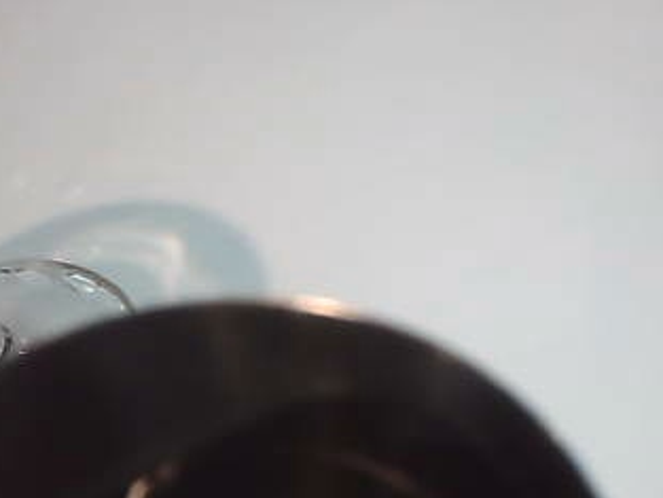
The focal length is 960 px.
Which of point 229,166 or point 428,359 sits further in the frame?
point 229,166

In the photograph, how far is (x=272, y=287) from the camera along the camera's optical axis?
0.752 ft

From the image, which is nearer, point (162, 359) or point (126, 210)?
point (162, 359)

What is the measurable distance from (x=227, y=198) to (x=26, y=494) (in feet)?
0.29

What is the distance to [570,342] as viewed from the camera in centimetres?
20.4

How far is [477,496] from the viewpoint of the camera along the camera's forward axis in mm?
184

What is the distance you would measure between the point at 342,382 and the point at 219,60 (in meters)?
0.13

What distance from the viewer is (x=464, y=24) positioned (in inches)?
11.31

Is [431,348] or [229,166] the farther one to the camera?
[229,166]

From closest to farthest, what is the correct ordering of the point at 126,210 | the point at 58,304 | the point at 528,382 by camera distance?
the point at 528,382 → the point at 58,304 → the point at 126,210

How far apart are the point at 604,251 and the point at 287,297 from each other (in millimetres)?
75

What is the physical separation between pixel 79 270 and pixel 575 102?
0.443 feet

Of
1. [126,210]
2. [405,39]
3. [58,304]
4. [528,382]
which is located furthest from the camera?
[405,39]

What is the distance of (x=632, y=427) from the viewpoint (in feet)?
0.61

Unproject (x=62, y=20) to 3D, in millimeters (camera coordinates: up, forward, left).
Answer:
(74, 324, 86)

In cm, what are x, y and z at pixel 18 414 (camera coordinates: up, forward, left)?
(-3.5, 20.9, 6.6)

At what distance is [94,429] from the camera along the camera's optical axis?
0.679 ft

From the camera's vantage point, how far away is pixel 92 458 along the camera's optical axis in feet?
0.67

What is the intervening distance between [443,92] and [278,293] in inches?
3.16

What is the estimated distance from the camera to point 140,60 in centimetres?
30.2

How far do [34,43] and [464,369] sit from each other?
19.1cm

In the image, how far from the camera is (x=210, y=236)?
9.65 inches

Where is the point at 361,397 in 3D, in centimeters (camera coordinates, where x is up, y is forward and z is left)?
(-3.2, 20.4, -0.6)
